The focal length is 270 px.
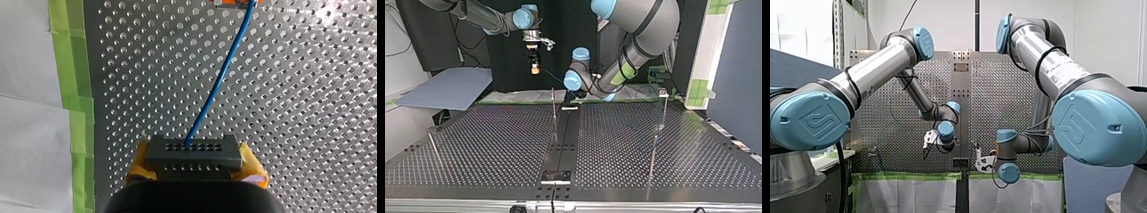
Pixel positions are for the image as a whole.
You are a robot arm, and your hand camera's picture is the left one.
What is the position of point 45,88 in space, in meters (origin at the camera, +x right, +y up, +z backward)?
(-0.229, 0.041, -0.425)

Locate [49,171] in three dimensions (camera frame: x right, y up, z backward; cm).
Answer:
(-26.0, -10.7, -49.9)

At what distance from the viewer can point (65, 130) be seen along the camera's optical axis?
455 mm

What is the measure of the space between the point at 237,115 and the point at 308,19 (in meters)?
0.16

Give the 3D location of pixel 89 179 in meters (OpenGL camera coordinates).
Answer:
(-0.184, -0.121, -0.492)

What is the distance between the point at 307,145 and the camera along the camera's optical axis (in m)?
0.43

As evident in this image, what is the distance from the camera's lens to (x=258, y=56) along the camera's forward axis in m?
0.38

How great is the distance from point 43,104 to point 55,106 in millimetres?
21

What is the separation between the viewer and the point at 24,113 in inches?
17.70

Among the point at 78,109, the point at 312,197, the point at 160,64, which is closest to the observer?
the point at 160,64

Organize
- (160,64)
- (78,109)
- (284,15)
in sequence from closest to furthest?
(284,15) < (160,64) < (78,109)

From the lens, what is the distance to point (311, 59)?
1.221ft

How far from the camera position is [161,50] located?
15.10 inches

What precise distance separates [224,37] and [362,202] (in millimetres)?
373

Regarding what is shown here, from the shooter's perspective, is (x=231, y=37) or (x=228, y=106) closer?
(x=231, y=37)

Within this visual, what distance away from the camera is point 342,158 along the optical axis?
1.415 ft

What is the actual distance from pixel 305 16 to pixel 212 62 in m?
0.13

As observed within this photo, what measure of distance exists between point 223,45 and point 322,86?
0.15 meters

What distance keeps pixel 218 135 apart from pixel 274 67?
135mm

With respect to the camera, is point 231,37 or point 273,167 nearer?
point 231,37

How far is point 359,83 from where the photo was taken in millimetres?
383

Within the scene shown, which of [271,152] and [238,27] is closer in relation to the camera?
[238,27]

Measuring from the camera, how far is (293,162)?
443mm
